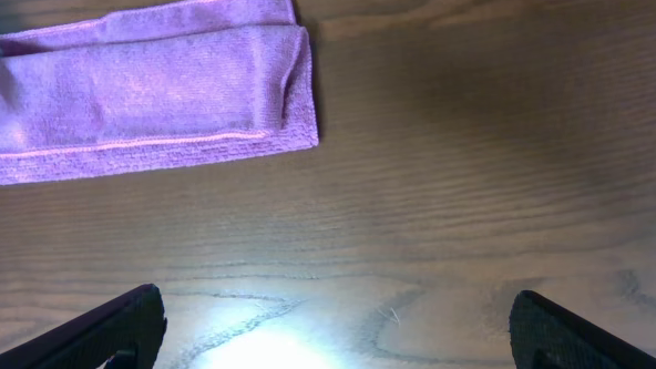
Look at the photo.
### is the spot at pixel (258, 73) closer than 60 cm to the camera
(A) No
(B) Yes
B

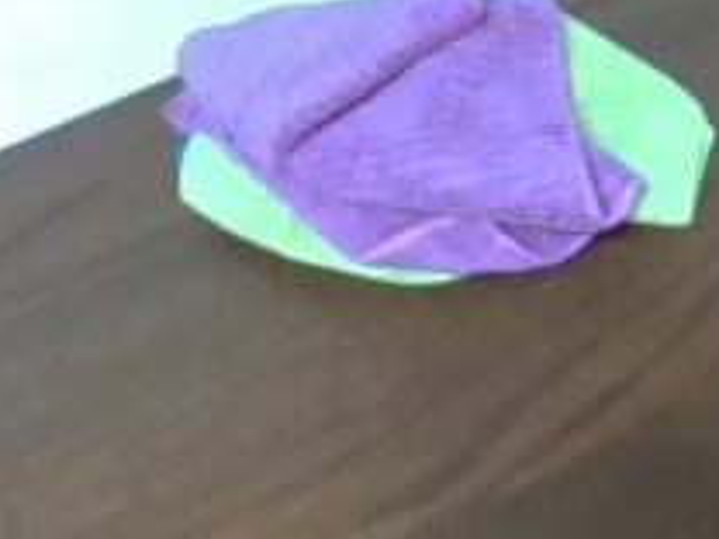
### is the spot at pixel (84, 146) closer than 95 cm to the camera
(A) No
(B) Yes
B

